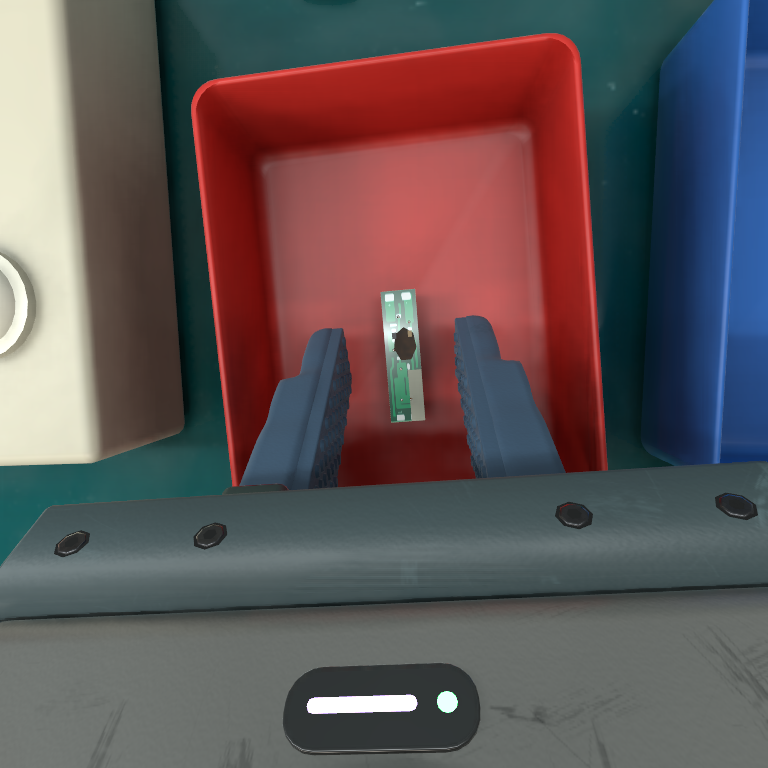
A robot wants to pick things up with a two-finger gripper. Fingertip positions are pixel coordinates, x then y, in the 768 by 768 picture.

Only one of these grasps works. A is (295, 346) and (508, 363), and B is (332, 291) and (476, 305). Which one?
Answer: B

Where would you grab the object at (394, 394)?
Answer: [[358, 356], [452, 353]]

